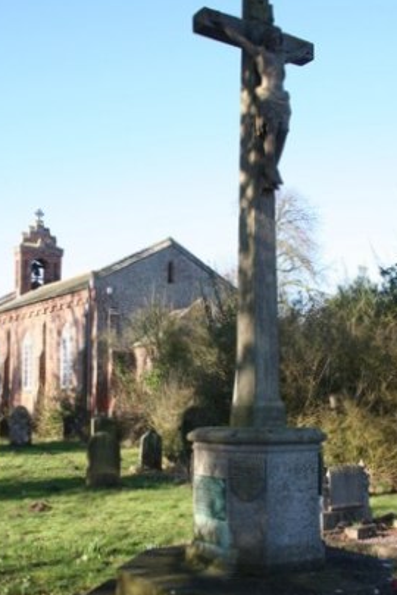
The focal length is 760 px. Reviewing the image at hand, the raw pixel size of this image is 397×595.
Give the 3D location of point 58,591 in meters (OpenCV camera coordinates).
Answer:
(-1.27, 2.66, 6.66)

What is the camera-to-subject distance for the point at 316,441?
5295 millimetres

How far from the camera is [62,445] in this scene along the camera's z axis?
24.4 metres

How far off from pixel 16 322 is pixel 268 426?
116 feet

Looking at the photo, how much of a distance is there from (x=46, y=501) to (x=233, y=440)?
769cm

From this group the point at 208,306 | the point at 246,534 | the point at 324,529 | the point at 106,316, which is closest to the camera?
the point at 246,534

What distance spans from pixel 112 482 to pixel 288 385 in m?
4.02

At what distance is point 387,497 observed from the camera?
12.8 m

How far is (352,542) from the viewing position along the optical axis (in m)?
8.66

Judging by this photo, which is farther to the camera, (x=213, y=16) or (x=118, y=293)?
(x=118, y=293)

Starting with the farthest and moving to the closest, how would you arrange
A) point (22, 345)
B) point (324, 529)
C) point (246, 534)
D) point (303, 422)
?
point (22, 345)
point (303, 422)
point (324, 529)
point (246, 534)

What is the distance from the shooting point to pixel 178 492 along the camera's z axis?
13.4 metres

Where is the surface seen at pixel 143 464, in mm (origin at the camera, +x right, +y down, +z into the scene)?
(-1259, 3832, 17061)

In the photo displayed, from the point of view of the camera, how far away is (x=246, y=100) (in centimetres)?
603

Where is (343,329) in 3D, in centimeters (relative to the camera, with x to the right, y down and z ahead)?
(294, 66, 1542)

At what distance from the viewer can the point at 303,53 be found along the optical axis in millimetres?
6245

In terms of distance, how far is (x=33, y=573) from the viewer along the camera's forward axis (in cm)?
724

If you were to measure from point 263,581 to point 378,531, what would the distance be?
4959 mm

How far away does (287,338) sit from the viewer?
621 inches

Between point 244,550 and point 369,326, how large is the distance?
36.6 ft

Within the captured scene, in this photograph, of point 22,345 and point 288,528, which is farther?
point 22,345

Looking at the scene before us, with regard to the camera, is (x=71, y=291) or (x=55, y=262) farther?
(x=55, y=262)

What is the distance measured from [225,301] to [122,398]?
8.82 metres
